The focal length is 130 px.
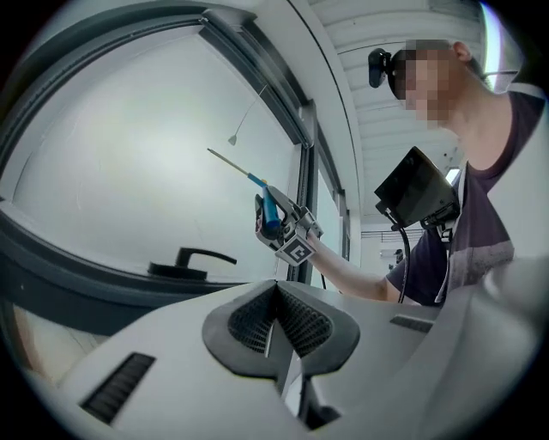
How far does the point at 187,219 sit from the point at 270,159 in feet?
1.421

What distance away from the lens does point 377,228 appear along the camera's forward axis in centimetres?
358.3

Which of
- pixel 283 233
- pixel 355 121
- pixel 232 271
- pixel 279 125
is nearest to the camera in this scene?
pixel 283 233

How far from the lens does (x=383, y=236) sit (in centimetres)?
349.9

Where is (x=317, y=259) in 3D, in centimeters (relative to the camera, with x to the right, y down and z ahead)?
(10.0, 9.3, 28.1)

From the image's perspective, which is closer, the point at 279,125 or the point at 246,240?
the point at 246,240

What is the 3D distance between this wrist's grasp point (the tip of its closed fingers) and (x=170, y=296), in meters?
0.207

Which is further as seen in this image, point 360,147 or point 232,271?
point 360,147

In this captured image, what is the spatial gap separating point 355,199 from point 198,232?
3.034m

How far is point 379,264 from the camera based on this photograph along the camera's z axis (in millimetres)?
2361

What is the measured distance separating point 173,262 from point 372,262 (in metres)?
3.414

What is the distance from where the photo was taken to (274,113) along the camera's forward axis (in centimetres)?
57.1

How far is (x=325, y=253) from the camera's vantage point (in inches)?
11.10

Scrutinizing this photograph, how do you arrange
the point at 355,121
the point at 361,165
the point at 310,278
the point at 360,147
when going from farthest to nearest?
the point at 361,165
the point at 360,147
the point at 355,121
the point at 310,278

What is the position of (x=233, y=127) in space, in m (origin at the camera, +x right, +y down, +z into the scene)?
(-0.142, -0.320, 0.388)

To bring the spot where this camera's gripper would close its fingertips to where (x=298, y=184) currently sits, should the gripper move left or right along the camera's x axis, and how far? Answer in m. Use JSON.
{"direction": "right", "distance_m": 0.115}

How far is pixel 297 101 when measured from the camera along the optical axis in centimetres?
95.8

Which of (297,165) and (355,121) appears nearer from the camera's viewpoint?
(297,165)

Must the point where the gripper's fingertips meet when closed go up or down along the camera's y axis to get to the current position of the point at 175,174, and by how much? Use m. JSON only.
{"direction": "up", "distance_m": 0.156}

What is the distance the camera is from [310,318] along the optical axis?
0.066 metres

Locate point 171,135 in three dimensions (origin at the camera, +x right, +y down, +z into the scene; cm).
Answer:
(-25.0, -20.3, 23.2)

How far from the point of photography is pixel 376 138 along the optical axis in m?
1.366

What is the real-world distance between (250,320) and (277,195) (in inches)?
10.04

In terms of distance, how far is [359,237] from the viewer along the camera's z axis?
2.714 metres

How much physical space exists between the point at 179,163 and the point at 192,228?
0.160 meters

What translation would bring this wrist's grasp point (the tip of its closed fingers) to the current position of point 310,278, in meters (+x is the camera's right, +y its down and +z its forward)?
(0.147, 0.208, 0.412)

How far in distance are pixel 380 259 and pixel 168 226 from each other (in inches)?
138.60
